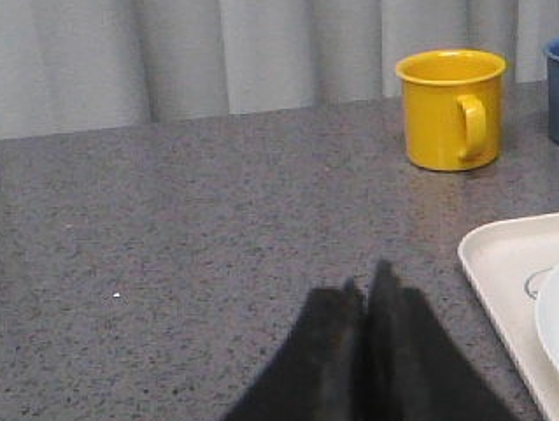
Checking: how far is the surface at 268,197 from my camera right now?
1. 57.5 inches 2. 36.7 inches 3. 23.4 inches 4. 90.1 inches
3. 23.4 inches
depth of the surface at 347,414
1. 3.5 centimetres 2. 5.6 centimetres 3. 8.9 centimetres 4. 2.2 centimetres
3. 8.9 centimetres
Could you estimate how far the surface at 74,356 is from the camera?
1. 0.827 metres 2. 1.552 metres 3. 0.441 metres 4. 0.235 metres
3. 0.441 metres
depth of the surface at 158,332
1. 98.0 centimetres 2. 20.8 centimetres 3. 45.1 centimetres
3. 45.1 centimetres
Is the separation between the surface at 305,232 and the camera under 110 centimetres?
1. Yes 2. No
1. Yes
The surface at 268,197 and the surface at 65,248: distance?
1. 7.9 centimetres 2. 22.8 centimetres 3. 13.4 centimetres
3. 13.4 centimetres
